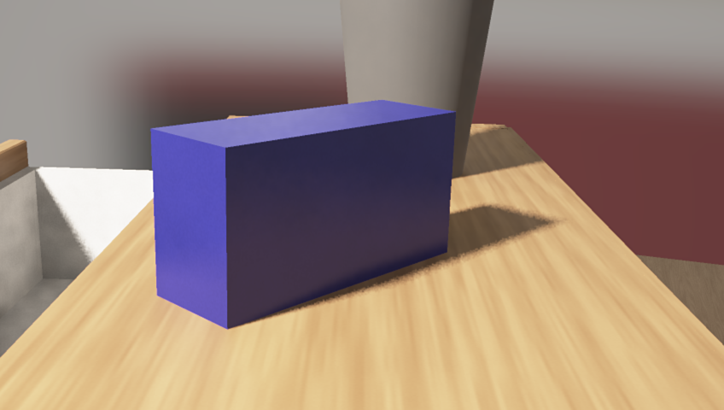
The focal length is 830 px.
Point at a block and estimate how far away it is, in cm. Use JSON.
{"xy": [297, 204], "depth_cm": 24.4}
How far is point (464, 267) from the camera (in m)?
0.290
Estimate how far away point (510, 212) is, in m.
0.362
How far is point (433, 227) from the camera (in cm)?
29.6
